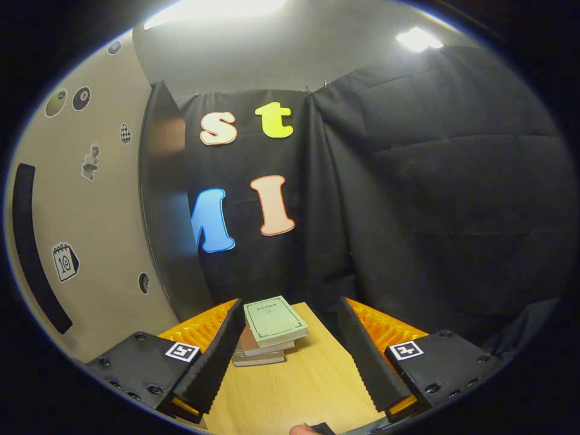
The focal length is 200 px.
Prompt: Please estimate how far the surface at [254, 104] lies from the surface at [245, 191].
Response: about 58.5 cm

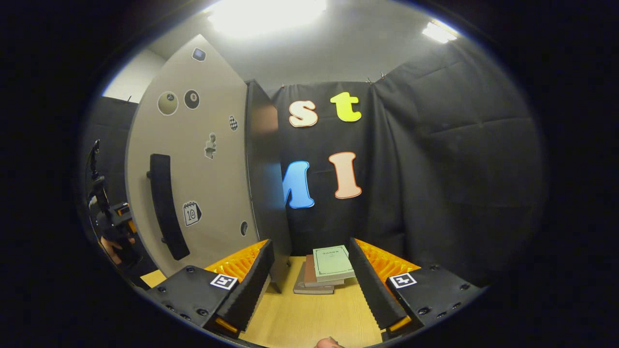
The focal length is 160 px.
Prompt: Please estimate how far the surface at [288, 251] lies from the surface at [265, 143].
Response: about 60.6 cm

